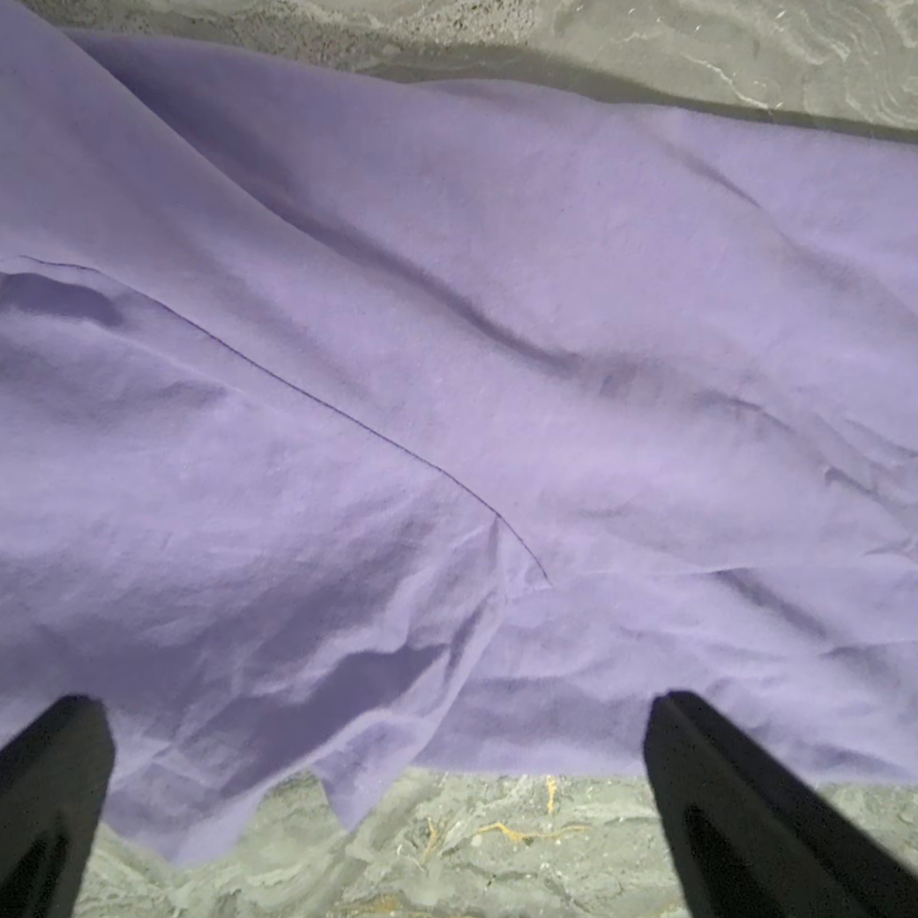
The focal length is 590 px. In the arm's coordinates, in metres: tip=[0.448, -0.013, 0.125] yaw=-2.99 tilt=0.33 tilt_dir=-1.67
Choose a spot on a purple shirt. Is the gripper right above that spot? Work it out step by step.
Purple shirt: pixel (461, 357)
Where the gripper would land: (354, 502)
Gap right in the image ≈ 0.037 m
Gap up in the image ≈ 0.047 m
Image right, in the arm's axes = (cos(yaw), sin(yaw)) = (cos(-2.99), sin(-2.99)) = (-0.989, -0.151)
Image up, in the arm's axes = (-sin(yaw), cos(yaw)) = (0.151, -0.989)
Move = gap right × image right + gap up × image up = 0.037 × (-0.989, -0.151) + 0.047 × (0.151, -0.989) = (-0.029, -0.052) m
New position = tip + move = (0.448, -0.013) + (-0.029, -0.052) = (0.419, -0.065) m
Length of the move = √((-0.029)² + (-0.052)²) = 0.060 m
Lined up (within 0.02 m)? 0.060 ≥ 0.02, so no
